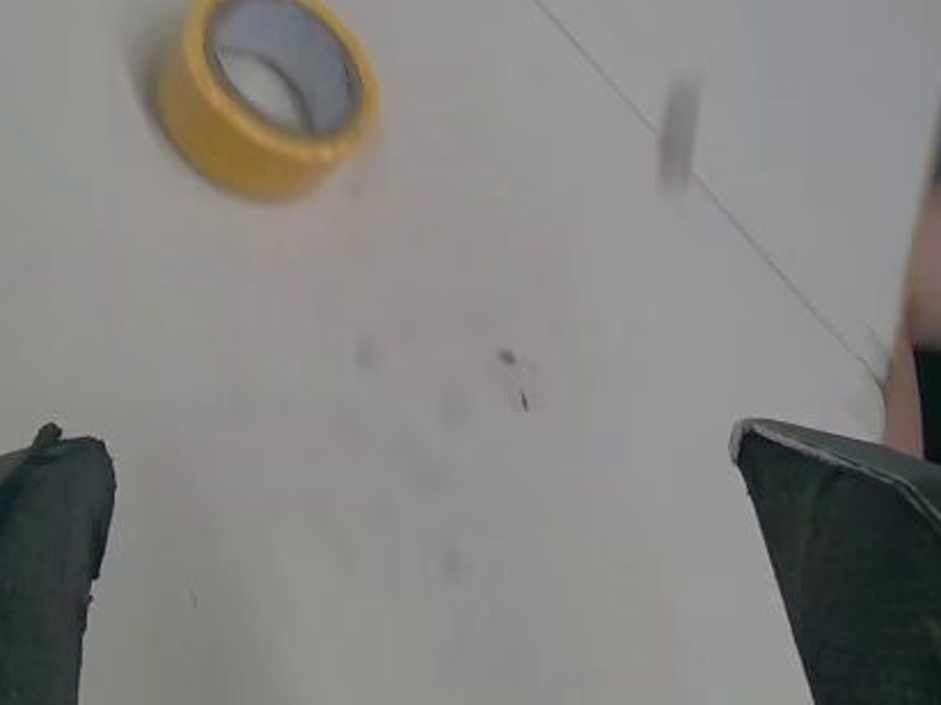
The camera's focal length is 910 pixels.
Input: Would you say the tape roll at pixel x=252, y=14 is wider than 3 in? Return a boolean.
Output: False
